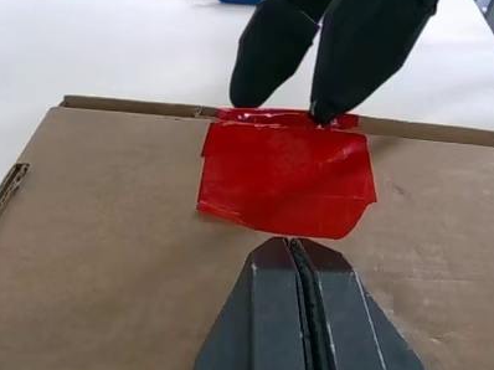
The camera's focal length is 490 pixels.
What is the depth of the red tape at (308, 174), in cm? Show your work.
Real span ≈ 4.3 cm
Endpoints: (203, 164), (373, 181)
Apparent span = √((373 − 203)² + (181 − 164)²) = 171 px
Depth = focal length × real span ÷ apparent span = 490 × 4.3 ÷ 171 = 12.3 cm
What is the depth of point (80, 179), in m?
0.12
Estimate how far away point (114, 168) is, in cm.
12.4
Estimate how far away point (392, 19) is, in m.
0.13
